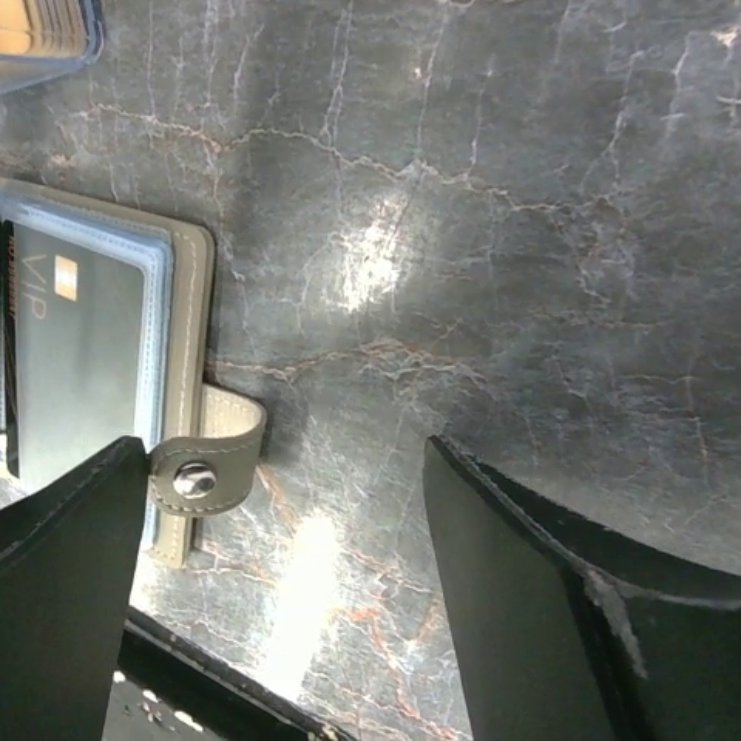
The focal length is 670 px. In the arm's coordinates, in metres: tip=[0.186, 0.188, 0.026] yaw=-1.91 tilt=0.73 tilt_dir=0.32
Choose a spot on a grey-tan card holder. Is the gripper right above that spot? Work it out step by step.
Grey-tan card holder: at (206, 451)
Spot straight below the gripper: (325, 419)
Gap right in the image ≈ -0.019 m
Gap up in the image ≈ -0.003 m
Image right, in the arm's axes = (cos(yaw), sin(yaw)) = (cos(-1.91), sin(-1.91)) = (-0.333, -0.943)
Image up, in the arm's axes = (-sin(yaw), cos(yaw)) = (0.943, -0.333)
Move = gap right × image right + gap up × image up = -0.019 × (-0.333, -0.943) + (-0.003) × (0.943, -0.333) = (0.003, 0.019) m
Goal = tip + move = (0.186, 0.188) + (0.003, 0.019) = (0.189, 0.207) m
Length of the move = √(0.003² + 0.019²) = 0.019 m
Lined up (within 0.02 m)? 0.019 < 0.02, so yes
